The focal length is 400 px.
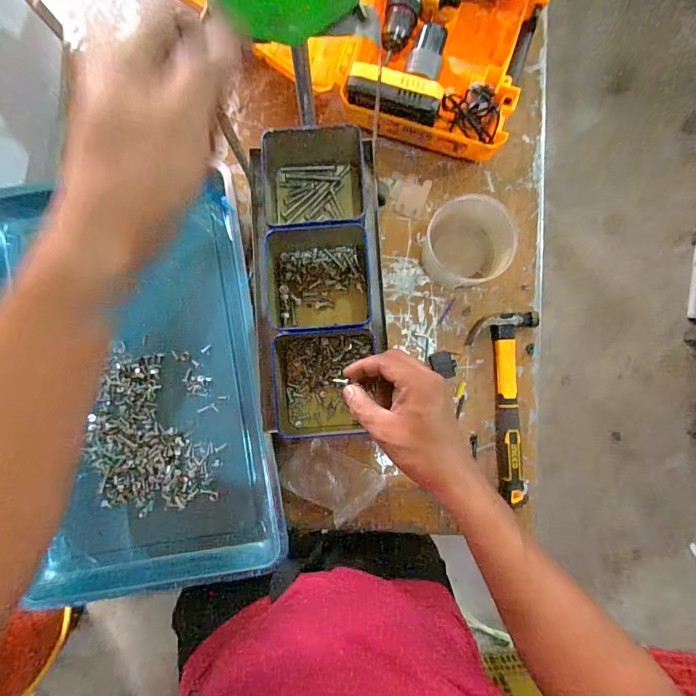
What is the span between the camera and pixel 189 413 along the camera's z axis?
1.995 ft

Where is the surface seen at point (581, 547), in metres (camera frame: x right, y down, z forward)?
(0.887, 0.757, 1.527)

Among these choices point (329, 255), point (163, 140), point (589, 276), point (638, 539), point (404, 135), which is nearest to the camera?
point (163, 140)

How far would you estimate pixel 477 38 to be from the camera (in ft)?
2.055

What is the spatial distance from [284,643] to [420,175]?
63.4cm

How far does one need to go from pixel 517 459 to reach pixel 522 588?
26.7 cm

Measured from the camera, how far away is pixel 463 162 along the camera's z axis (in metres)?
0.620

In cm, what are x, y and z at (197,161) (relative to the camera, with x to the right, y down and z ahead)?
(-7.3, -9.0, 19.4)

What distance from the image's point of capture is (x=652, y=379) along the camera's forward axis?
4.762 ft

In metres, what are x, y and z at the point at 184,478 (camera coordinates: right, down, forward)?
(-0.248, 0.198, 0.609)

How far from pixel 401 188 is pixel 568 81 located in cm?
170.8

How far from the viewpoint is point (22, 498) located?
0.225 metres

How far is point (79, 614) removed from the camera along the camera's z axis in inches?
54.94

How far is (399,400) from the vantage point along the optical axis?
13.82 inches

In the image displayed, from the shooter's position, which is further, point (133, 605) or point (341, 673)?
point (133, 605)

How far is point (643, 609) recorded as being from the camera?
134.7 centimetres

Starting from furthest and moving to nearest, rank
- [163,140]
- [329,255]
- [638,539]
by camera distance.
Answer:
[638,539]
[329,255]
[163,140]

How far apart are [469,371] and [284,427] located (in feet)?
0.949

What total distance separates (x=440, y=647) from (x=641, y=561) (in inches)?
53.10

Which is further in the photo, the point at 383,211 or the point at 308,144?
the point at 383,211

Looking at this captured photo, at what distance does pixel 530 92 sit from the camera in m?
0.632

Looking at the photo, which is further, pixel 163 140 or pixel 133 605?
pixel 133 605

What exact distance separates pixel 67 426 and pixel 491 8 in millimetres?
763
